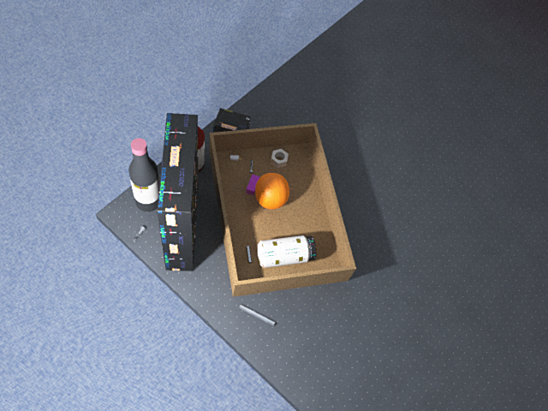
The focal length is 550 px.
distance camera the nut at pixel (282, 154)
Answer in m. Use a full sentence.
Seen from the camera, the nut at pixel (282, 154) lies at a depth of 1.3 metres.

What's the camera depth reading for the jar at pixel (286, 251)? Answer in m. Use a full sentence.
From where the picture was taken, the jar at pixel (286, 251) is about 1.2 metres away.

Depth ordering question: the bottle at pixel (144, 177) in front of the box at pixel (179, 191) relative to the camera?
No.

